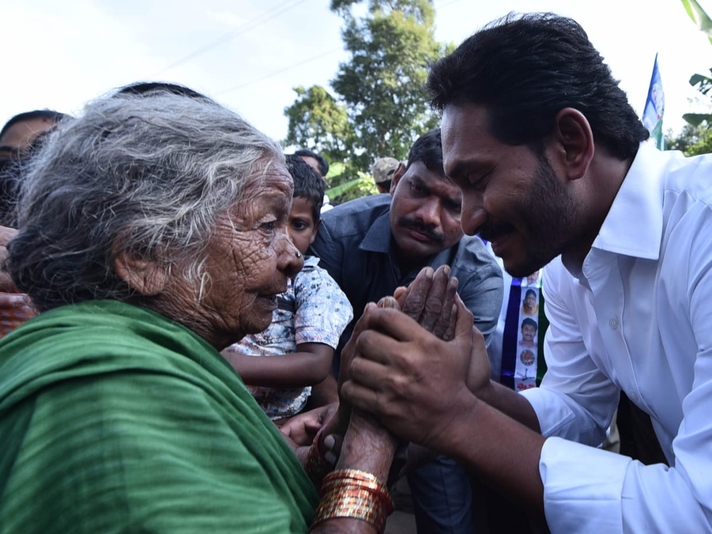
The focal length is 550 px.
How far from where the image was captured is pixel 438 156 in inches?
132

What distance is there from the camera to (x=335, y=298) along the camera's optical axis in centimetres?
288

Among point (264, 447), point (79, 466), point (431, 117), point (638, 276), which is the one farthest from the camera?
point (431, 117)

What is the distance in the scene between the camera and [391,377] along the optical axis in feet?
5.22

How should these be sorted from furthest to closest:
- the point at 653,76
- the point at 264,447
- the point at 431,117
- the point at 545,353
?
the point at 431,117
the point at 653,76
the point at 545,353
the point at 264,447

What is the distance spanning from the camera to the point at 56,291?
4.57ft

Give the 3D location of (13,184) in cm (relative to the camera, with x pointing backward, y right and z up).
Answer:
(-255, -158, 38)

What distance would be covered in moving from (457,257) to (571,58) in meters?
1.71

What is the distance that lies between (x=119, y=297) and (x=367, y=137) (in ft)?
83.0

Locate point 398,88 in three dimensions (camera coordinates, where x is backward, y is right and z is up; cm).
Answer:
(-2656, 203, 857)

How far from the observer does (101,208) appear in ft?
4.45

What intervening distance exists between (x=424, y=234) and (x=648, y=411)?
5.41 feet

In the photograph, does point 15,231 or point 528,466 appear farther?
point 15,231

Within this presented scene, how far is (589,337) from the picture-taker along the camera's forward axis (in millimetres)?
2297

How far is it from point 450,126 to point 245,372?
4.54 ft

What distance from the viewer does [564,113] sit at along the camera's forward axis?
6.41 feet

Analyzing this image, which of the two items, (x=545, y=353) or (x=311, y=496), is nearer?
(x=311, y=496)

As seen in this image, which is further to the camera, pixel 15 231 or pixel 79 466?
pixel 15 231

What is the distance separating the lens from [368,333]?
1663 millimetres

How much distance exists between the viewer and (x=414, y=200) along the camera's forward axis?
11.3ft

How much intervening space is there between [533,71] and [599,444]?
1.72 metres

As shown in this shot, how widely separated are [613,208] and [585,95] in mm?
427

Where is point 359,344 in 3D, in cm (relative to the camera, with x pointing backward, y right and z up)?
(-169, 1, -24)
